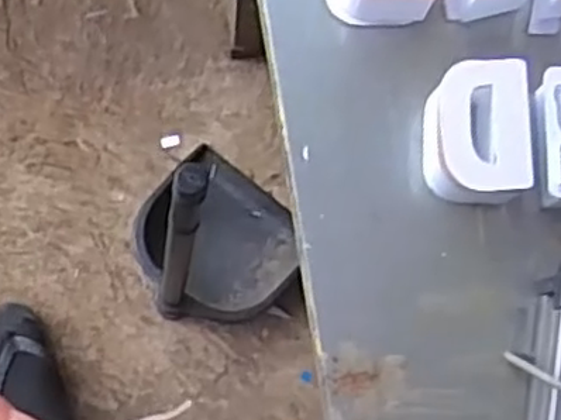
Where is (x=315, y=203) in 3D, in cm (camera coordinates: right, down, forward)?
(2.3, -0.4, 59.7)

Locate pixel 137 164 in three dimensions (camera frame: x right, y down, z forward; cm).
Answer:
(-21.8, -6.9, 140.1)

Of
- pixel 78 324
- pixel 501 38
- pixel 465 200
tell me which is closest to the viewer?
pixel 465 200

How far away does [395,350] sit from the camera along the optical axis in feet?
1.919

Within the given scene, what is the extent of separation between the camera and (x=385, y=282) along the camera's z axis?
59.2 centimetres

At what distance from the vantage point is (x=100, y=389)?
132.8 cm

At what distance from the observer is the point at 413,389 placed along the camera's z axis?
58.2 centimetres

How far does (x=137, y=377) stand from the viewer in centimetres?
133.2

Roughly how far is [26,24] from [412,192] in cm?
100.1

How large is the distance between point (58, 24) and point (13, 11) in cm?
7.1

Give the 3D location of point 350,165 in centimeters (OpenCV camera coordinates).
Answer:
(4.6, -2.9, 60.6)

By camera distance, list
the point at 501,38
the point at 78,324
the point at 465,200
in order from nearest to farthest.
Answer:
the point at 465,200, the point at 501,38, the point at 78,324

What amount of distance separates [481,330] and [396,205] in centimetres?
9.9

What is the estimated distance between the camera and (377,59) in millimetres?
639

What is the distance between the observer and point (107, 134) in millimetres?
1411

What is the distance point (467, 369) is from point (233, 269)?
2.546 feet

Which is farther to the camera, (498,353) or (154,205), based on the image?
(154,205)

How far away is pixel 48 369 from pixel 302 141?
787 millimetres

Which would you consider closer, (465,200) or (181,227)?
(465,200)

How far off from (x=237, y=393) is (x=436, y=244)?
0.785m

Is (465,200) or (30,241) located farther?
(30,241)

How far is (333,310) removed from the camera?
0.589 m

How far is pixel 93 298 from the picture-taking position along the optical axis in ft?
4.442
